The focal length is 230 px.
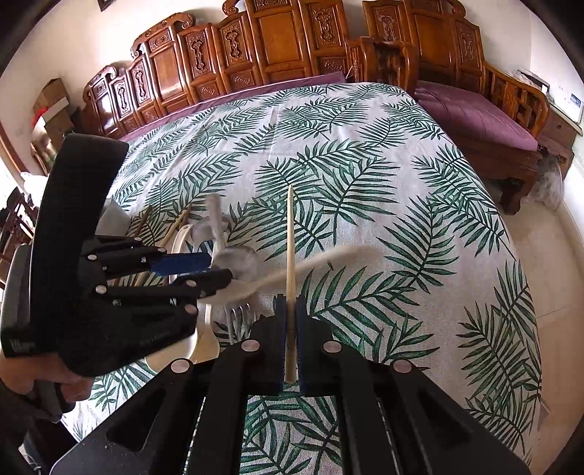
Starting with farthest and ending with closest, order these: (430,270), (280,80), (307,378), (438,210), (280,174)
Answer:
(280,80) > (280,174) > (438,210) > (430,270) > (307,378)

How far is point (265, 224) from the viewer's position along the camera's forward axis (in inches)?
9.06

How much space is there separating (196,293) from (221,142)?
327 mm

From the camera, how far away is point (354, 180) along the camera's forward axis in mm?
244

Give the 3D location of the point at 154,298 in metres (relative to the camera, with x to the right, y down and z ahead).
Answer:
(-0.077, 0.029, 0.109)

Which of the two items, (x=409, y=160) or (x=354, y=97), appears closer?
(x=409, y=160)

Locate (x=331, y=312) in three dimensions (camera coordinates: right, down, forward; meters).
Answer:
(0.032, 0.051, 0.167)

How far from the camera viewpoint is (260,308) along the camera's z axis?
0.591 ft

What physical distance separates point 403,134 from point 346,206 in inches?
7.59

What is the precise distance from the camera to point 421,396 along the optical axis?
5.3cm

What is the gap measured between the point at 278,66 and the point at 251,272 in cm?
117.2

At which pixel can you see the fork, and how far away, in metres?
[239,318], 0.178 metres

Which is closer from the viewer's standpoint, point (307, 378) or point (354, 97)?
point (307, 378)

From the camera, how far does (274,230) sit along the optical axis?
0.224m

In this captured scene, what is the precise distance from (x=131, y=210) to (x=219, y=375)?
36.7 cm

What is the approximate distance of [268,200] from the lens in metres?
0.251

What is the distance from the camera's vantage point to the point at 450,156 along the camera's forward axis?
9.67 inches

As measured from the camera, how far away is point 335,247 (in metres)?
0.199
